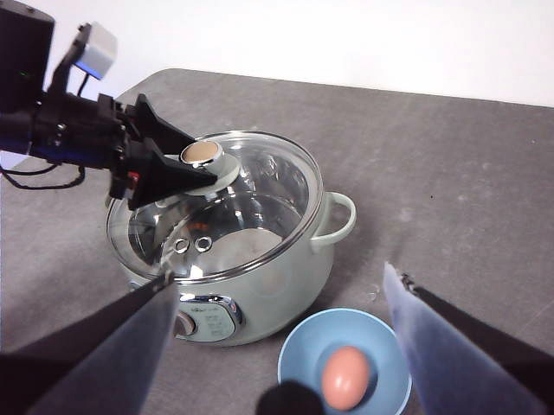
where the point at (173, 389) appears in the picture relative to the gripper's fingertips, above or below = below
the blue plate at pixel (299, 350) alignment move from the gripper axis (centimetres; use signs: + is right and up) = 1.5, -20.2
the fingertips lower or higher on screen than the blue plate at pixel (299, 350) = higher
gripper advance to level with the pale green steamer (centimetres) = 22.0
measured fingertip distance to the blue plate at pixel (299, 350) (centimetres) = 28.1
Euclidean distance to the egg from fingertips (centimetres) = 27.0
